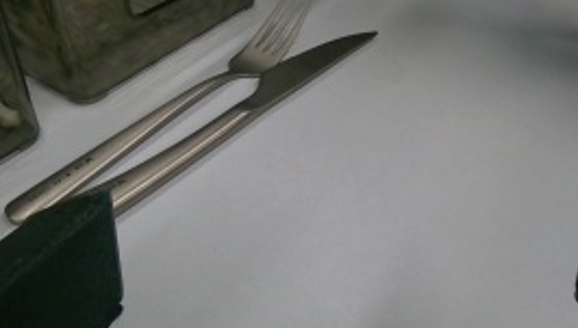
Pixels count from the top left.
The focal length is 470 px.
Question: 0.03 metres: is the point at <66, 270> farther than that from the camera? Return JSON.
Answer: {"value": true}

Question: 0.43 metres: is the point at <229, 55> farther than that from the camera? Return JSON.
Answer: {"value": false}

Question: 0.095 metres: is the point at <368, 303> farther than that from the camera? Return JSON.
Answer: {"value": true}

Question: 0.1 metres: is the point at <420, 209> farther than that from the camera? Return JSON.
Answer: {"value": true}

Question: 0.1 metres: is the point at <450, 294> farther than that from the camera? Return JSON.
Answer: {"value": true}

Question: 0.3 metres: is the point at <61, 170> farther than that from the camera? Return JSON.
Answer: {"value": false}

